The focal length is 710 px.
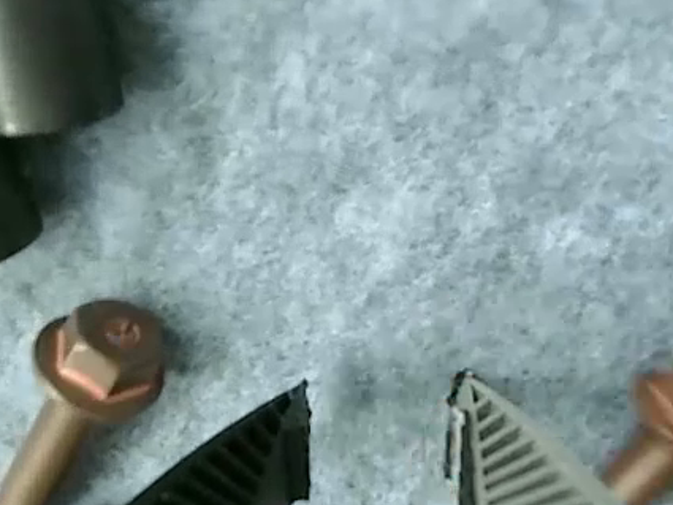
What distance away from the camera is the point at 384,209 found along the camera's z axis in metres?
0.107

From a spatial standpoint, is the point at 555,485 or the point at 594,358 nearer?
the point at 555,485

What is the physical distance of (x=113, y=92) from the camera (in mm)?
95

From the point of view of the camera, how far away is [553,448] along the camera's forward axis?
10.0 cm

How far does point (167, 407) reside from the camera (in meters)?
0.125

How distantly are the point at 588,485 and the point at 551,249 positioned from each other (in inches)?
1.39

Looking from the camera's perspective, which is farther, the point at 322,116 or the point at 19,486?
the point at 19,486

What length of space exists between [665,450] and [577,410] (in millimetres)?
15

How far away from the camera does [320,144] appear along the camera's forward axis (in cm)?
10.2

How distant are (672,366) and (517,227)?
0.038 m

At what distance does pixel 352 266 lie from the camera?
4.38 inches

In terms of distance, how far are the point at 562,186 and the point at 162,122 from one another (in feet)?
0.190

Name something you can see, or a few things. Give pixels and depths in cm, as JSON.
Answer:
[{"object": "grey carpet", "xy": [604, 155], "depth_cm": 10.2}, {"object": "copper bolt", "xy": [79, 391], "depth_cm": 10.5}]

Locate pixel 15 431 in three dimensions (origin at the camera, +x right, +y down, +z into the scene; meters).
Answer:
(-0.058, 0.032, 0.128)

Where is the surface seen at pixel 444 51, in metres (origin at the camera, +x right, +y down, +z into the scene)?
(0.014, -0.026, 0.096)

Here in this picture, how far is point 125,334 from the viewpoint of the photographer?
0.110 meters

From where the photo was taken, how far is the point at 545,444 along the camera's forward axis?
0.100 m
